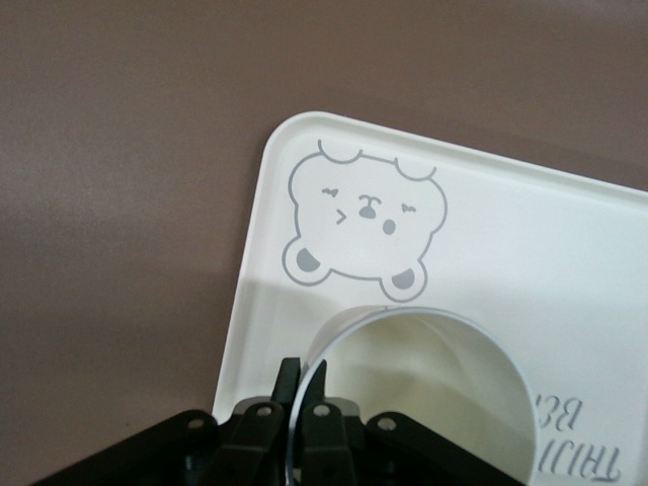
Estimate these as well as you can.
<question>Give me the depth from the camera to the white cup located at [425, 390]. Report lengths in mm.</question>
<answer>189</answer>
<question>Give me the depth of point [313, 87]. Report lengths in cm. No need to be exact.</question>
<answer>25</answer>
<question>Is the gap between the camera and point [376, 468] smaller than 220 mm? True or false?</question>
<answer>true</answer>
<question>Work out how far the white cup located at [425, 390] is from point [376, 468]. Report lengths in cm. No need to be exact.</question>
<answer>9</answer>
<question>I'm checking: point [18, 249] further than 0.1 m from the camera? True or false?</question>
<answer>true</answer>
